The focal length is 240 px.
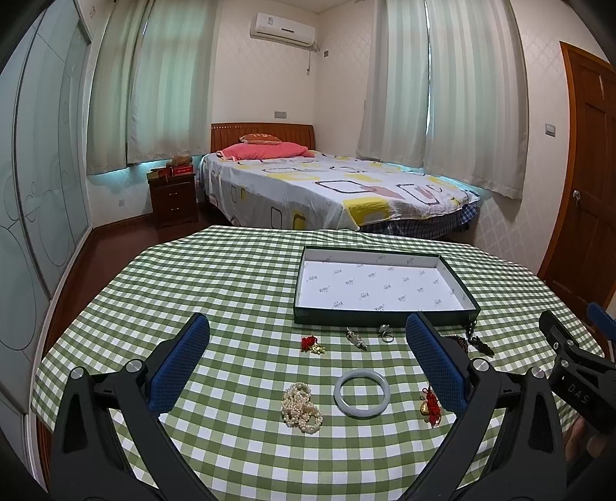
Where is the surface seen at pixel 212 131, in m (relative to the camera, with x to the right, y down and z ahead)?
(-1.012, -1.239, 2.156)

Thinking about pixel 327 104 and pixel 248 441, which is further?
pixel 327 104

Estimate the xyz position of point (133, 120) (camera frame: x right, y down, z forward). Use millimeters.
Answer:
(-1654, -1214, 1545)

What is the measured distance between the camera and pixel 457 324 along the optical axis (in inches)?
13.55

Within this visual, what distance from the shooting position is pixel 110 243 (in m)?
1.610

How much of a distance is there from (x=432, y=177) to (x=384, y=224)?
122.8 centimetres

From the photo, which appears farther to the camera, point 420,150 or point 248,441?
point 420,150

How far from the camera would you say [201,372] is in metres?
0.255

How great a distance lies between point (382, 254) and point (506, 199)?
5.165 feet

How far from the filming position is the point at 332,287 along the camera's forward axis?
0.444m

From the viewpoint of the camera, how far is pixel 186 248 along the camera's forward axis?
0.559 m

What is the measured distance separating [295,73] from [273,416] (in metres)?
3.295

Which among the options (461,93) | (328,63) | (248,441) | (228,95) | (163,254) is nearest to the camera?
(248,441)

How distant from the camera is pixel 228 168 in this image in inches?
62.83

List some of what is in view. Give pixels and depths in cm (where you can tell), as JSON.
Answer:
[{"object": "little silver pendant", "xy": [356, 339], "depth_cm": 32.0}, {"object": "gold bead", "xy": [430, 407], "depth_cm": 21.1}, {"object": "pale grey-green jade bangle", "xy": [362, 392]}, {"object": "green-and-white checked tablecloth", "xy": [231, 293], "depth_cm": 41.5}, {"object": "small red-and-gold charm", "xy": [310, 342], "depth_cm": 31.2}, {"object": "silver ring", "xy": [386, 335]}]

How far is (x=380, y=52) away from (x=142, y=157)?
2.553 meters

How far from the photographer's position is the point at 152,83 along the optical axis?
59.28 inches

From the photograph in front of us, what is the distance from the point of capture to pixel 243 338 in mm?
320
